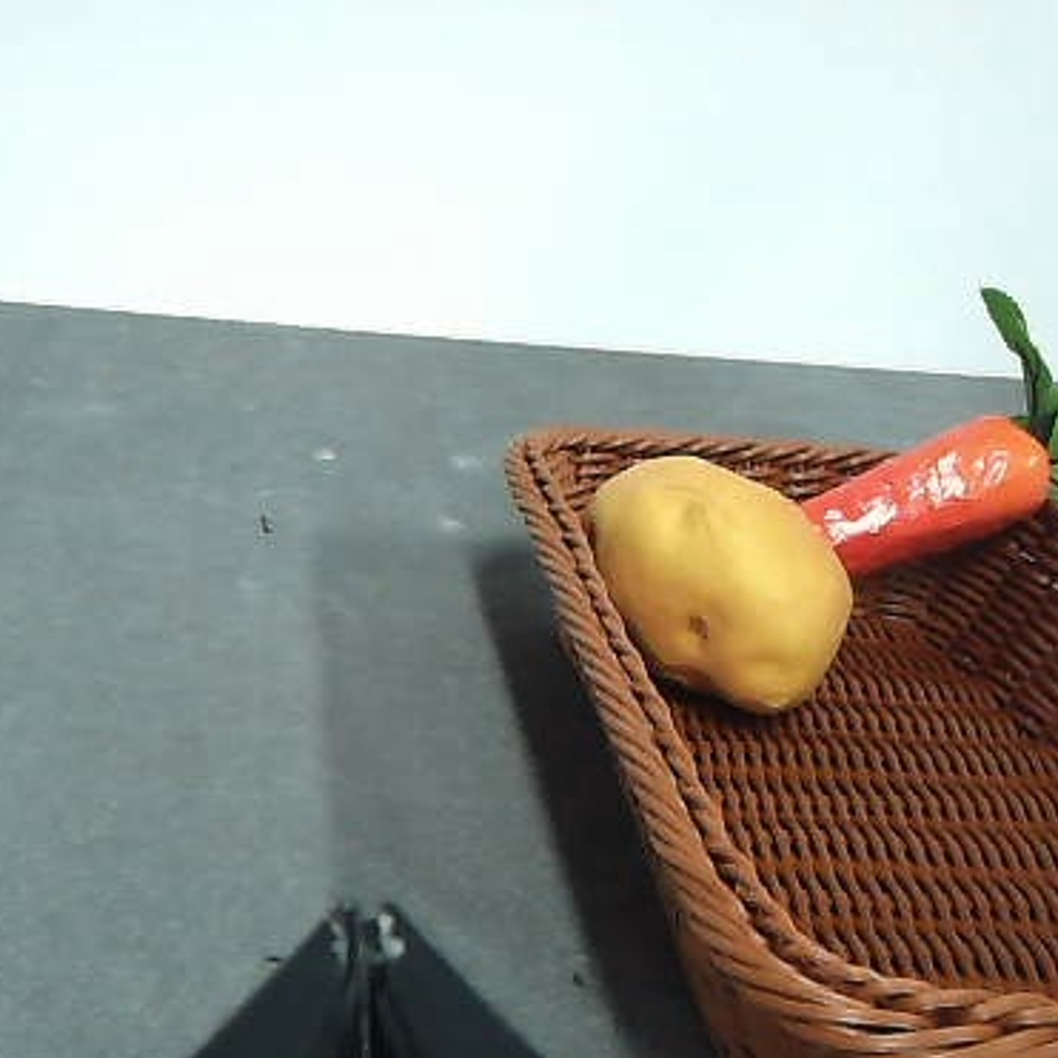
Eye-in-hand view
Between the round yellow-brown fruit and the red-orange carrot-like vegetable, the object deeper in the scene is the red-orange carrot-like vegetable.
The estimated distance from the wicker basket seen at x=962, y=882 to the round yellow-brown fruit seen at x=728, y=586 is 10 centimetres.
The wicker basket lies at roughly 35 centimetres from the camera.
